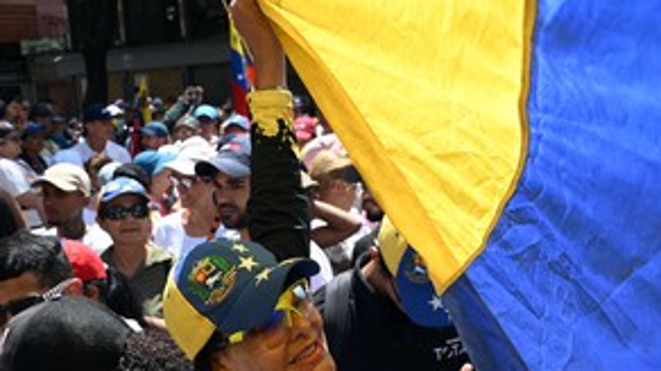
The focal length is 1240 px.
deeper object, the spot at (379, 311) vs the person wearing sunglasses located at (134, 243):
person wearing sunglasses located at (134, 243)
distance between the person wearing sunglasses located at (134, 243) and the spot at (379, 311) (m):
1.20
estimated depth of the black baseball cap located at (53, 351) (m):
1.76
